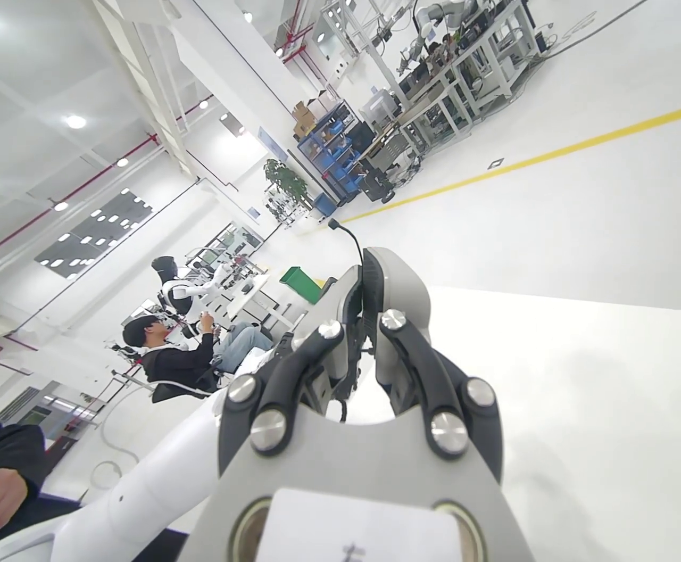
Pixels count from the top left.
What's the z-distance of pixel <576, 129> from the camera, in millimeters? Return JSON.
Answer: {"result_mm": 1781}
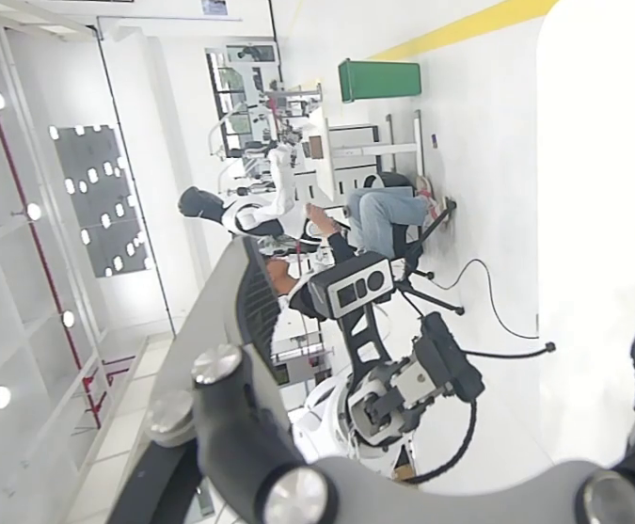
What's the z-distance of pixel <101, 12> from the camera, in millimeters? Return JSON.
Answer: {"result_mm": 6636}
